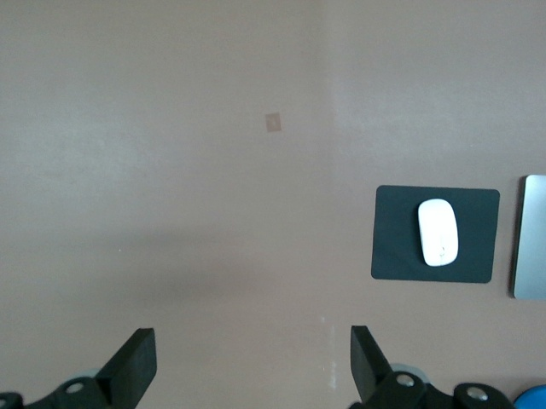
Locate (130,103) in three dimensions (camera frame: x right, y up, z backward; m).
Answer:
(-0.243, 0.176, -0.552)

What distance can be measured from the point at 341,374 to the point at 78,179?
57.9 centimetres

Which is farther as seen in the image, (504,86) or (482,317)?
(482,317)

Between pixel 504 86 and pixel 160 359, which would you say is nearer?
pixel 504 86

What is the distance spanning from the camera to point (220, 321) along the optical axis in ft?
1.93

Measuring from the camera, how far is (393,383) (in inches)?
4.03

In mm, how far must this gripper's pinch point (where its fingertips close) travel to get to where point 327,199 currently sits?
416

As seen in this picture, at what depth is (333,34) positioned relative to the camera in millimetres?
532

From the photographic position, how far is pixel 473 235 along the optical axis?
560 mm

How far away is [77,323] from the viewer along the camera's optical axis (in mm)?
597

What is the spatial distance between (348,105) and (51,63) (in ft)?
1.64

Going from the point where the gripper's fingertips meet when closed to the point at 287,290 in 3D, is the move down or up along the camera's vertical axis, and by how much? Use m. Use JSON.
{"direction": "down", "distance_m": 0.081}

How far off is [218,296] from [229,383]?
165 mm

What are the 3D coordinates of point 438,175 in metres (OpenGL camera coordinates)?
(0.272, 0.054, -0.552)

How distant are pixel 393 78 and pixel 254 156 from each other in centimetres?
26.0

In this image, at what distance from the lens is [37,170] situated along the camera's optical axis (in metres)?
0.57

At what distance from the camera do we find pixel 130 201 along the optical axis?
0.57 metres

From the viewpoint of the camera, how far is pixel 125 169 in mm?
565

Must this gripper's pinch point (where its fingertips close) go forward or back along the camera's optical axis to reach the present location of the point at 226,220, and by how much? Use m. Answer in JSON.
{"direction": "forward", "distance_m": 0.405}

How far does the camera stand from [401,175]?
1.815ft

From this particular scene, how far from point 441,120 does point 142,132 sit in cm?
49.9

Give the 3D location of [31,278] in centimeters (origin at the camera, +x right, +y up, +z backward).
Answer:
(-44.1, -12.6, -59.0)

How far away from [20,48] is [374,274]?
0.71 m

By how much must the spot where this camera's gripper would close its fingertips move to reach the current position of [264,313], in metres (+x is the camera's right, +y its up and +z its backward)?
(-0.009, -0.125, -0.421)
